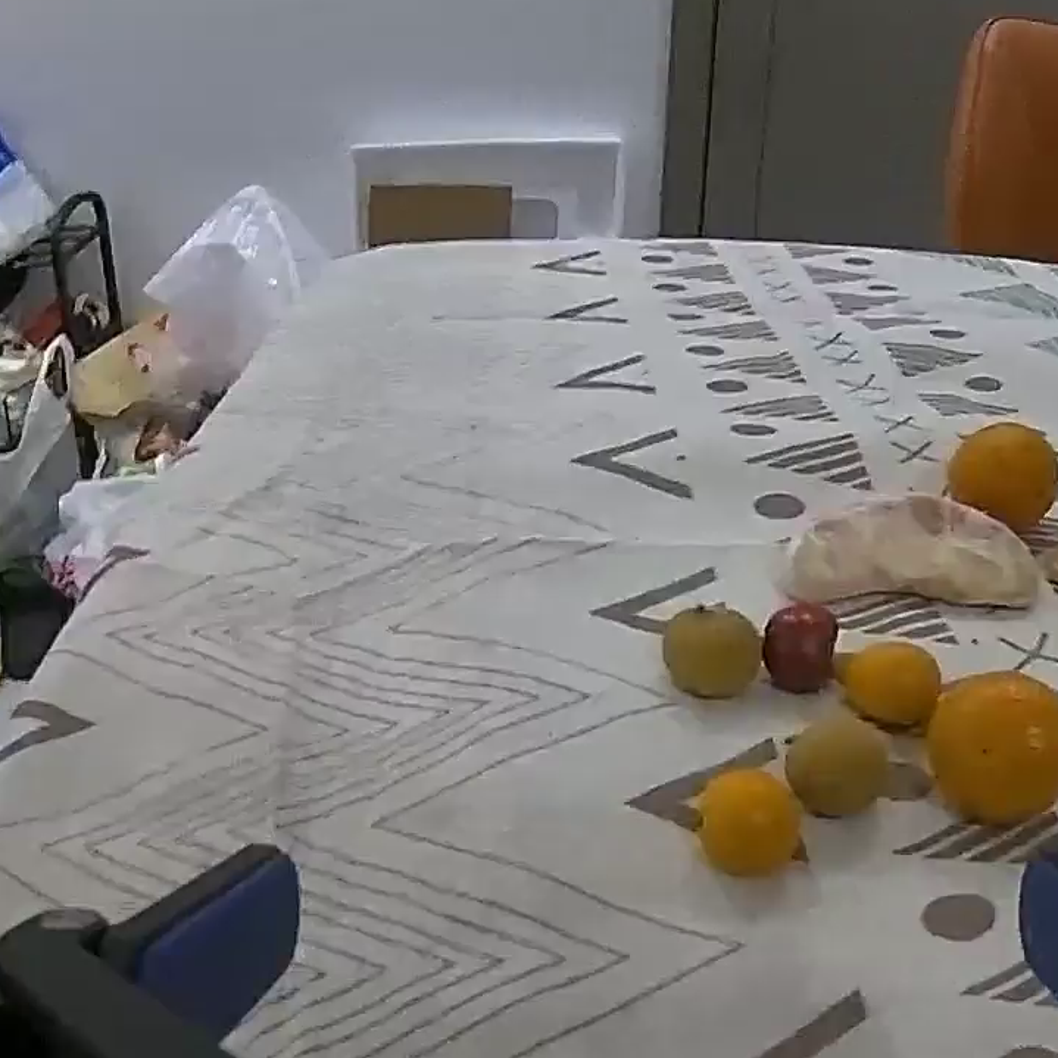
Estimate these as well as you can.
(1) If a scanner bar swept this photo starting at its right side, which would it pass over sooner, the large orange @ (999,732) or the small red apple-like fruit @ (804,632)?
Solution: the large orange
(2) Seen from the camera, does reaching the large orange @ (999,732) from its right put the hand between the small greenish-brown round fruit @ (705,645) and the large orange @ (999,732)?
Solution: no
(3) If the small greenish-brown round fruit @ (705,645) slid sideways at a constant speed, which way, right or left, would get it out of the photo sooner?
Solution: right
(4) If the robot was trying to centre the small red apple-like fruit @ (804,632), did its aim overshoot to the right?
Solution: no
